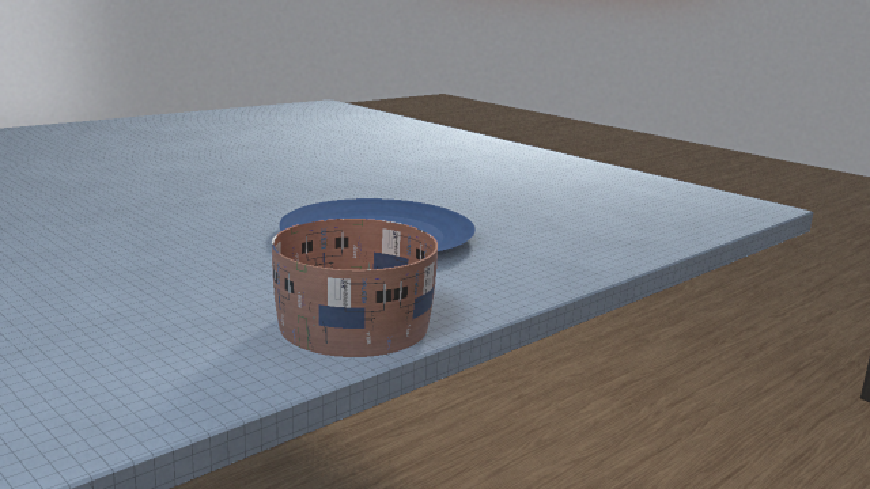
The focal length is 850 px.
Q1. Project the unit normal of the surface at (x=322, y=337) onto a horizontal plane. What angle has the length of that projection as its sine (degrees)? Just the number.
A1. 83

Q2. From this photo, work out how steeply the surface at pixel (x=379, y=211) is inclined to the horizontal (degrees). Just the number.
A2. 12

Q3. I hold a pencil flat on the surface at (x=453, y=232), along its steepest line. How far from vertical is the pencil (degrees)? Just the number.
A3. 73

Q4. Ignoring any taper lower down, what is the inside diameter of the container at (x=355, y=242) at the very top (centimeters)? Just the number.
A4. 13

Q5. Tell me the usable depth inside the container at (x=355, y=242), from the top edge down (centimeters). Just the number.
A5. 7

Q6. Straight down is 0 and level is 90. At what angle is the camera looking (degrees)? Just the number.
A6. 72

